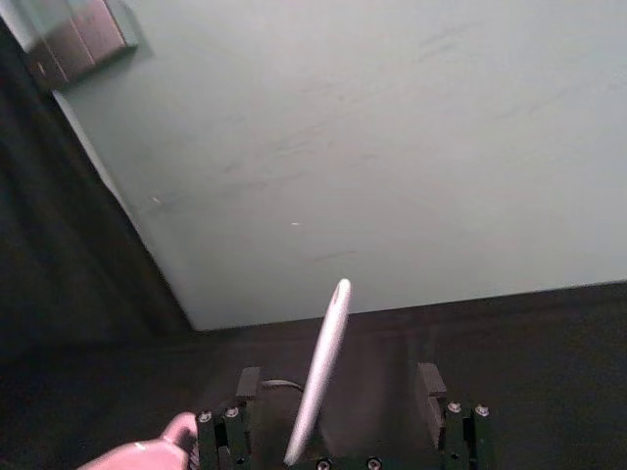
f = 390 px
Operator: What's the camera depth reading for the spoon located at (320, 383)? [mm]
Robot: 220
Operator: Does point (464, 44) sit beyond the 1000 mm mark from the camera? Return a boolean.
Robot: false
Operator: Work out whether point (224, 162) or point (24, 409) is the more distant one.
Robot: point (224, 162)
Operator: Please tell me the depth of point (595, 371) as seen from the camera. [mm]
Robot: 308
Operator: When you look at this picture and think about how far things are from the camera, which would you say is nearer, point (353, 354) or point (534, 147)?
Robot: point (353, 354)
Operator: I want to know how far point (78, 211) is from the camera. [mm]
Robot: 892
